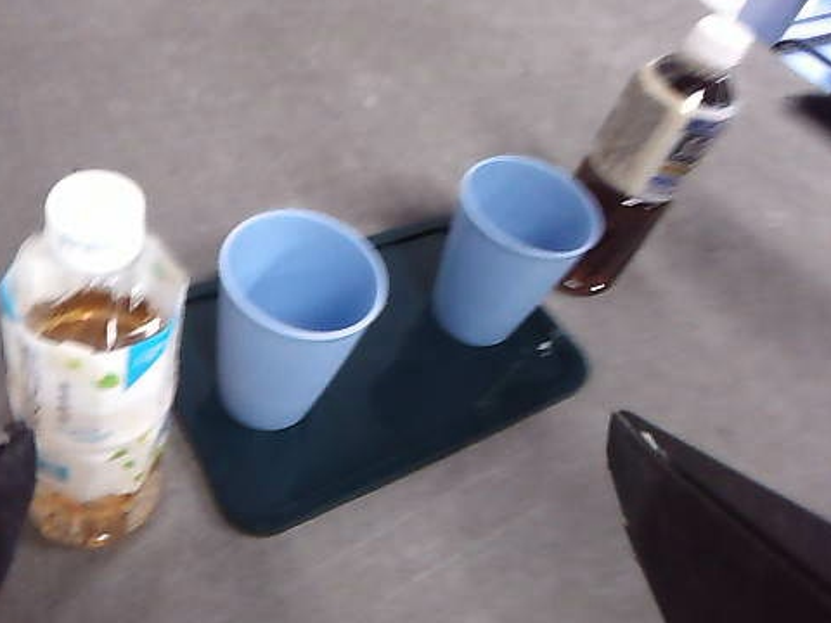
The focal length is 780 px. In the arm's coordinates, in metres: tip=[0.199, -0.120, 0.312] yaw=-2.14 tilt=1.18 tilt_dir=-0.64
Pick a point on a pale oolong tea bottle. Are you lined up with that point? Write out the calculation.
Pale oolong tea bottle: at (96, 355)
Going straight down, the gripper lands: below the picture
Offset right in the picture ≈ -0.058 m
Offset up in the picture ≈ 0.100 m
Picture right, in the arm's axes = (cos(yaw), sin(yaw)) = (cos(-2.14), sin(-2.14)) = (-0.539, -0.842)
Picture up, in the arm's axes = (-sin(yaw), cos(yaw)) = (0.842, -0.539)
Move = offset right · picture right + offset up · picture up = -0.058 · (-0.539, -0.842) + 0.100 · (0.842, -0.539) = (0.115, -0.005) m
Goal = tip + move = (0.199, -0.120) + (0.115, -0.005) = (0.314, -0.125) m
Distance to move = √(0.115² + (-0.005)²) = 0.115 m
Lined up (within 0.02 m)? 0.115 ≥ 0.02, so no
